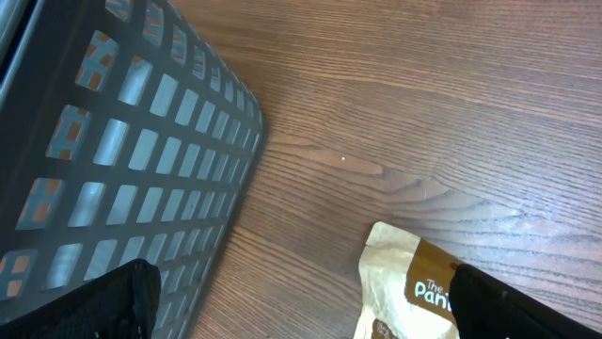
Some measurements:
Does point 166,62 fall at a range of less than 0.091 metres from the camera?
no
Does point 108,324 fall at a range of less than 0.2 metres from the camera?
yes
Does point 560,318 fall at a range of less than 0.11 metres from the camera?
yes
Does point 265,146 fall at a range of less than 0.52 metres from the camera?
yes
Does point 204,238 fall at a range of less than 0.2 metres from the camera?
no
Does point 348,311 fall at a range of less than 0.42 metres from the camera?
yes
